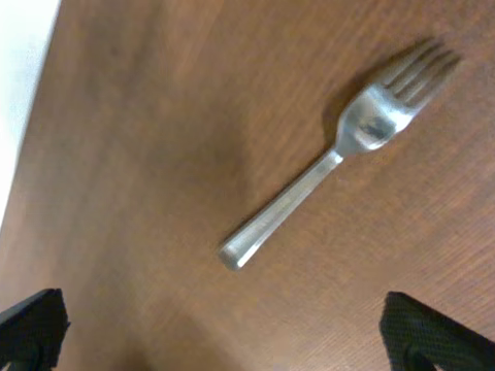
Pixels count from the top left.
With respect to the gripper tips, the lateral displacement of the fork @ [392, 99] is 8.5cm to the right.
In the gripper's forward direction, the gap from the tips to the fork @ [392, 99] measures 9.8cm.
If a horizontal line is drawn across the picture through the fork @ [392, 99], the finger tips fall below it.
